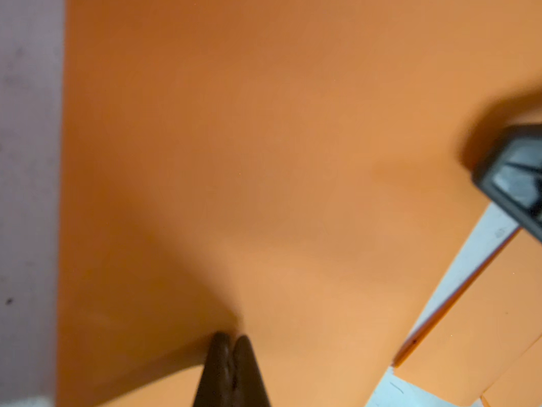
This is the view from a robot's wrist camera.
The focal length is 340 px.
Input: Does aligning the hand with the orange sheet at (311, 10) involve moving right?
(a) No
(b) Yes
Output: (b)
